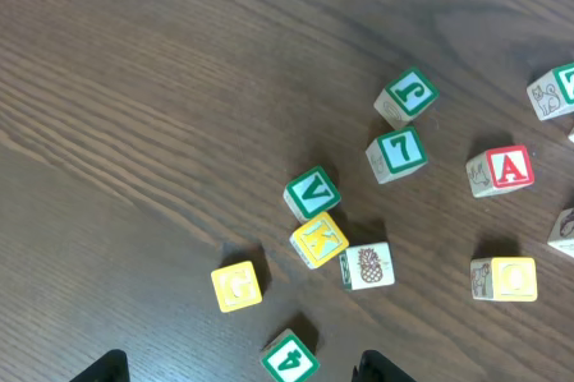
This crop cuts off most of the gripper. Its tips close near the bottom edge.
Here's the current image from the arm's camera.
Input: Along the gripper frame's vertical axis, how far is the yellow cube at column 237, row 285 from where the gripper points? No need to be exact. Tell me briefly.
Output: Shift 93 mm down.
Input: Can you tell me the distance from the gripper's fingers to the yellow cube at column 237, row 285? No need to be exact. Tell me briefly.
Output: Around 197 mm to the yellow cube at column 237, row 285.
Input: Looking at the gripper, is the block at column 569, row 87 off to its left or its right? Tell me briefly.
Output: Should be right.
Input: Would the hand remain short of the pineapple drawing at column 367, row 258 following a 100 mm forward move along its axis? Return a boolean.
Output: true
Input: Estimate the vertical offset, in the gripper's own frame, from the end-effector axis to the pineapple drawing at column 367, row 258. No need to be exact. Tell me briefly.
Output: Go 75 mm down.
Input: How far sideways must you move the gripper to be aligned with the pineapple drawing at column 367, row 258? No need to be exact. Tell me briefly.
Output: Just about 91 mm to the right.
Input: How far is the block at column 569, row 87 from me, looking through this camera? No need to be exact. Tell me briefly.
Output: 301 mm, roughly.
